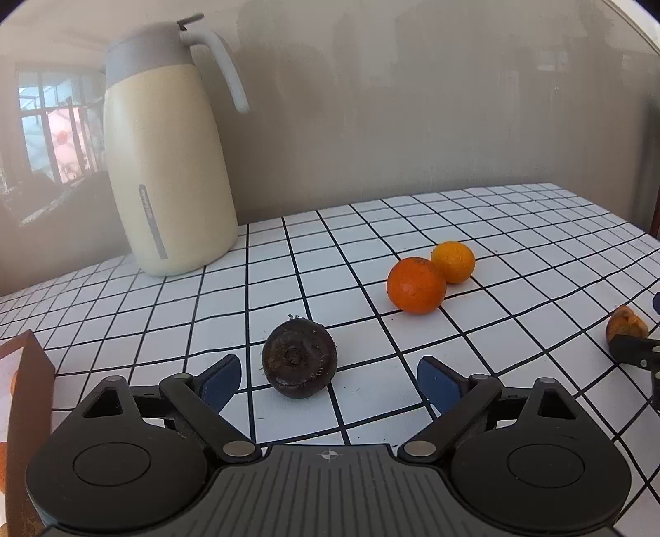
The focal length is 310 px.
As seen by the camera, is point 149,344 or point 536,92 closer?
point 149,344

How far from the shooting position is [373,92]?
1.206 feet

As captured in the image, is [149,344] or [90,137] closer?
[149,344]

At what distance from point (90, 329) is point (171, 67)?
0.269 m

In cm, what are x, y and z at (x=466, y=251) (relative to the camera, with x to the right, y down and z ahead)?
(10.9, -2.7, 22.9)

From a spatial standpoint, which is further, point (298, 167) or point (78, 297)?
point (298, 167)

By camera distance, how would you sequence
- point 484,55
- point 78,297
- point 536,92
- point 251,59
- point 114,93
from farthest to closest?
point 536,92 > point 484,55 > point 251,59 > point 78,297 > point 114,93

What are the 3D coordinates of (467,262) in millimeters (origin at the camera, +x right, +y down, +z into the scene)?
(109, -19, 227)

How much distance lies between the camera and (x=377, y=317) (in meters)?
0.221

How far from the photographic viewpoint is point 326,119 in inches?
14.84

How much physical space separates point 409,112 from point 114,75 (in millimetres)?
386

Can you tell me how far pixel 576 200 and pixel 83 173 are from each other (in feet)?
2.622

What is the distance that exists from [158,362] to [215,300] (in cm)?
8.0

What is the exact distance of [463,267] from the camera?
22.6cm

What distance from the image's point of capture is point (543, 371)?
0.155 meters

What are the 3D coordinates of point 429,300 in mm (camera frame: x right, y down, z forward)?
(68, 10, 202)

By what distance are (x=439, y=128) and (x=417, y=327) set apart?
35.6 centimetres

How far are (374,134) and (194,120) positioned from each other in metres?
0.254

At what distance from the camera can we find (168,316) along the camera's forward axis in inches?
9.66

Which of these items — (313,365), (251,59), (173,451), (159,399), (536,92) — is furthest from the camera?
(536,92)

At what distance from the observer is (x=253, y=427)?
0.152 metres

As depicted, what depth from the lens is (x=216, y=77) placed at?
0.311 metres

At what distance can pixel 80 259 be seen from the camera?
385 mm
